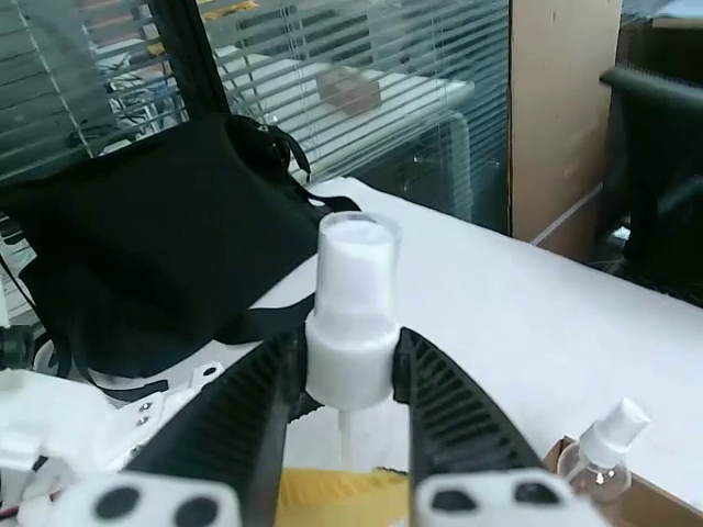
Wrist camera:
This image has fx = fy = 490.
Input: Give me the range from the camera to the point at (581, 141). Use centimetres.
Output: 132.3 centimetres
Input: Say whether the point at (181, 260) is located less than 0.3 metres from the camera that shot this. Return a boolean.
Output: false
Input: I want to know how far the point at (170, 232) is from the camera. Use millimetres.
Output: 541 millimetres
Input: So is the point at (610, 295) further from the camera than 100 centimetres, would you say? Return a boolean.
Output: false
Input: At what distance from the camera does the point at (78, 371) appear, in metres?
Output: 0.547 metres
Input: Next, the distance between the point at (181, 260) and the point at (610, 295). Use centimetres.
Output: 47.3 centimetres
